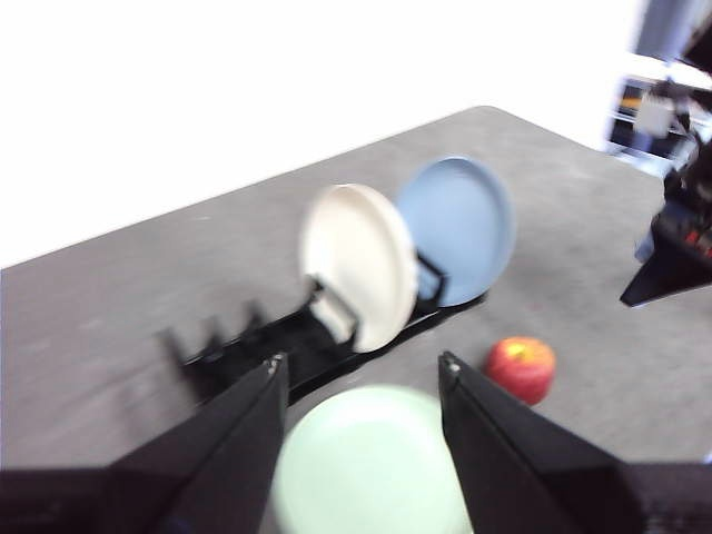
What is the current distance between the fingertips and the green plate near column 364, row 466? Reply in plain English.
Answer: Straight-line range from the fingertips to the green plate near column 364, row 466: 16.6 inches.
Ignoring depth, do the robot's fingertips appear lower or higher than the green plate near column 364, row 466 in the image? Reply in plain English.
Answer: The robot's fingertips are higher in the image.
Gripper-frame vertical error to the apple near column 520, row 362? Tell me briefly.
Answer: Go 8.4 inches down.
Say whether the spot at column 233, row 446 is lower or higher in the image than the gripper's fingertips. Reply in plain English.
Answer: The spot at column 233, row 446 is lower in the image.
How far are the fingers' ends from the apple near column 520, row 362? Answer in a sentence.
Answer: The apple near column 520, row 362 sits 17.7 inches from the gripper's fingertips.
